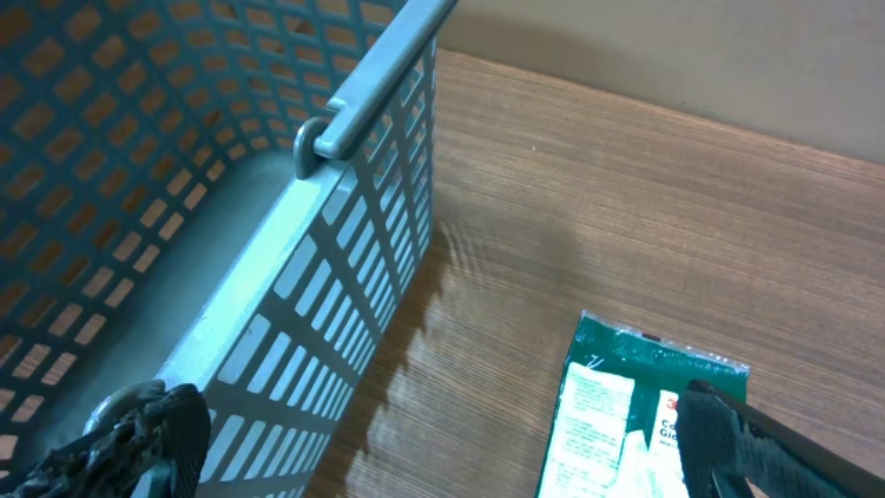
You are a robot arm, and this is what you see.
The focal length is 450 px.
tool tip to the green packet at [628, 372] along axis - 0.210 m
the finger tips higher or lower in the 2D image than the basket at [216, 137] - lower
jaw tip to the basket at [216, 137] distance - 0.439 m
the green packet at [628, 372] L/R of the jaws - right
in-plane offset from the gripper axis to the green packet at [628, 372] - right by 0.148 m, down by 0.175 m
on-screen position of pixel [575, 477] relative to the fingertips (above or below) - below
